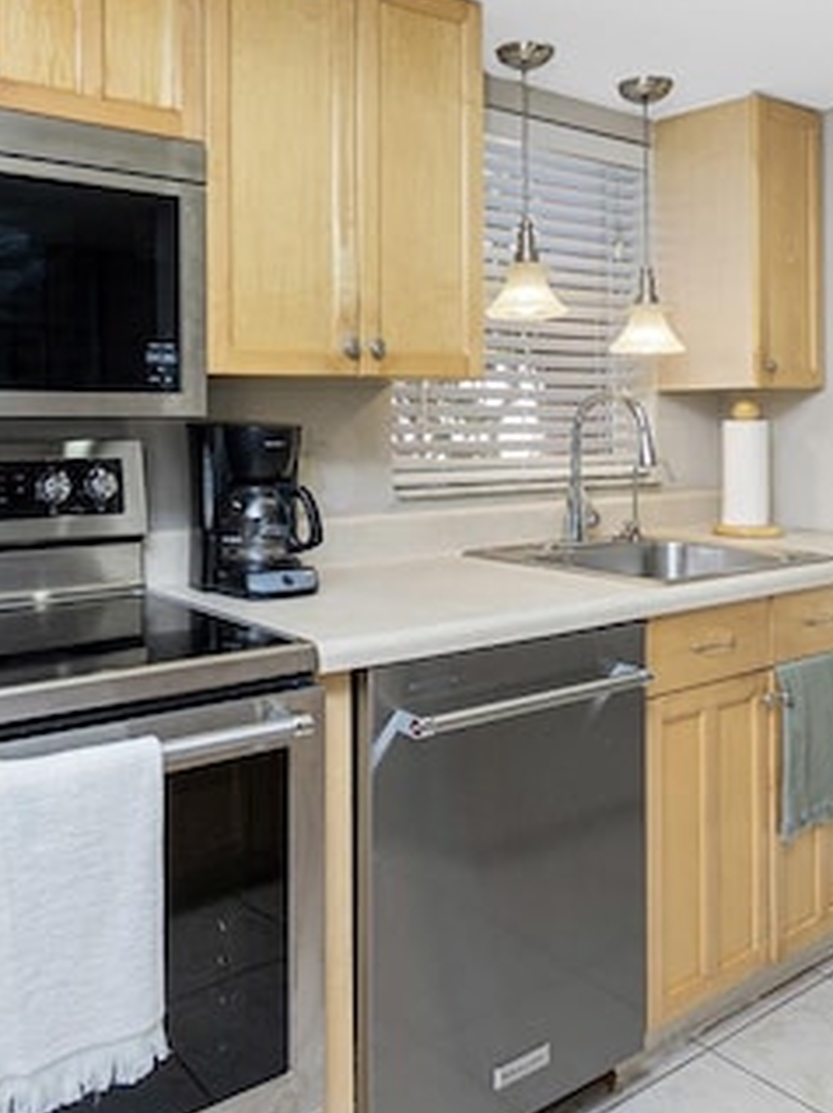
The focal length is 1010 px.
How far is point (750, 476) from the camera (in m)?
2.88
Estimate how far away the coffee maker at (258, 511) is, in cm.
188.4
